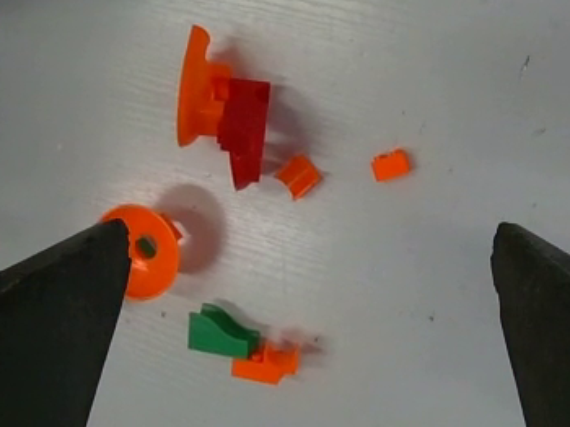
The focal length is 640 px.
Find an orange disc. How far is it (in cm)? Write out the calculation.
Pixel: (152, 232)
Endpoints: (133, 205), (162, 293)
Size in pixels = sqrt((162 - 133)^2 + (293 - 205)^2) = 93 px
Real size ≈ 4.4 cm
Depth = focal length * real size / size in pixels = 640 * 4.4 / 93 = 30.3 cm
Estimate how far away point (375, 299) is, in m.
0.306
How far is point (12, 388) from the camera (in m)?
0.097
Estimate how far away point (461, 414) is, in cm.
30.1
